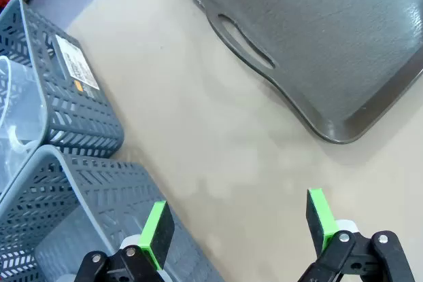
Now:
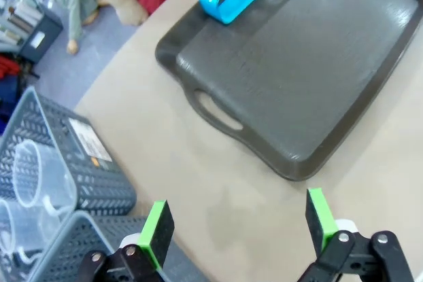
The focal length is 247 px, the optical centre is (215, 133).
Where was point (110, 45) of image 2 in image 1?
out of view
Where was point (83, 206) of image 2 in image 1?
[54, 139]
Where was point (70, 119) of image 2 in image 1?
[57, 37]
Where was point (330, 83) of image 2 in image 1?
[376, 41]
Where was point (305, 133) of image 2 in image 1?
[345, 89]
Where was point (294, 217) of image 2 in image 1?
[318, 187]
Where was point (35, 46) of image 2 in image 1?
out of view
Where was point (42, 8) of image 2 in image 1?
out of view
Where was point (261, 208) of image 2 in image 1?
[281, 171]
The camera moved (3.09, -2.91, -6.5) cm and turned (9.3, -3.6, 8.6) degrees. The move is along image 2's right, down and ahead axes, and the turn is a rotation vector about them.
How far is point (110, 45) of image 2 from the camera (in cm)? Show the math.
Match in image 1: out of view, so can't triangulate
Estimated depth ≈ 180.6 cm
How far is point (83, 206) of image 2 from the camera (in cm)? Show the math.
Match in image 1: (54, 139)
Lens distortion: too large to triangulate
Estimated depth ≈ 23.4 cm
